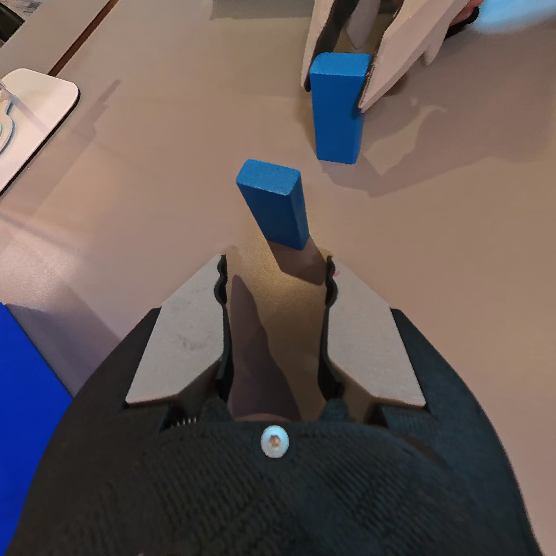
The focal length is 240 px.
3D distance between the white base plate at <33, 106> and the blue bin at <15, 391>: 33.9 cm
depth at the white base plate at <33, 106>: 28.1 cm
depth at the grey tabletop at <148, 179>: 21.2 cm
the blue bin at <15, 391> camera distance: 13.5 cm
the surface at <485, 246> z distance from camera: 13.7 cm
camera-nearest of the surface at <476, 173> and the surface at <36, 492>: the surface at <36, 492>
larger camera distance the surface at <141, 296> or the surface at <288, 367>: the surface at <141, 296>
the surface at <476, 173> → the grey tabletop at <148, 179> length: 25.2 cm
